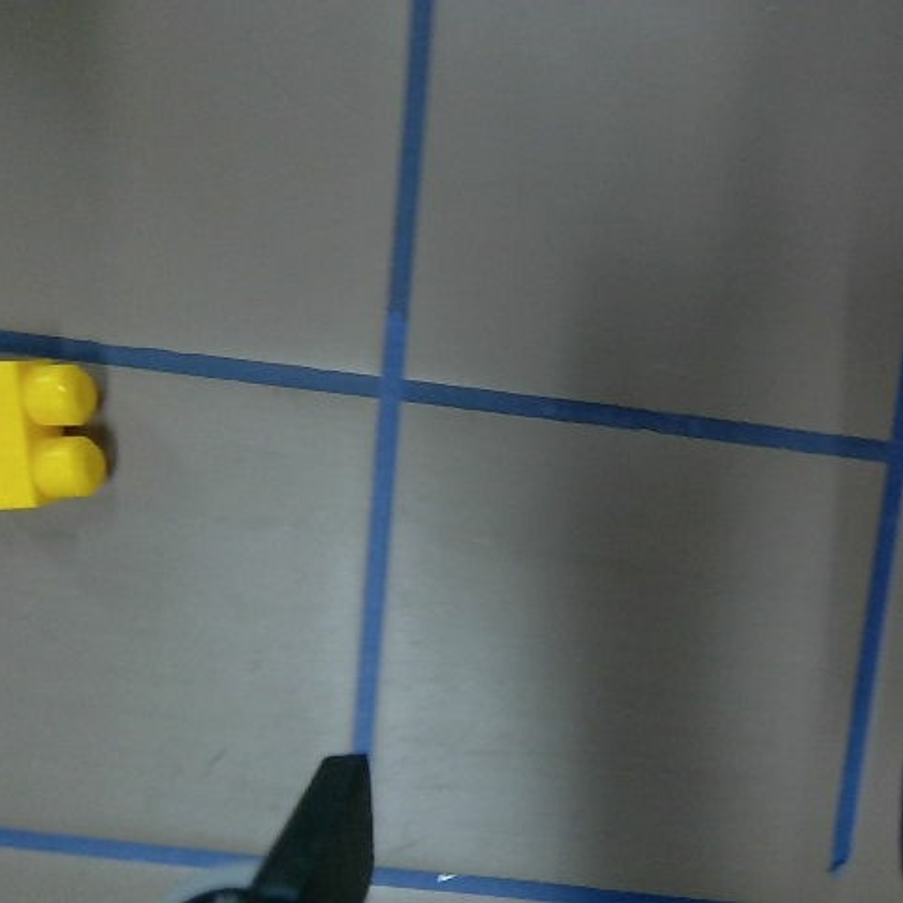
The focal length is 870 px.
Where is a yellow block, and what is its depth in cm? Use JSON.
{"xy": [25, 465], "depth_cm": 36.5}
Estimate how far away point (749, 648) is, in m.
0.409
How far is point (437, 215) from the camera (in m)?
0.387
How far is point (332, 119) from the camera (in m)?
0.382
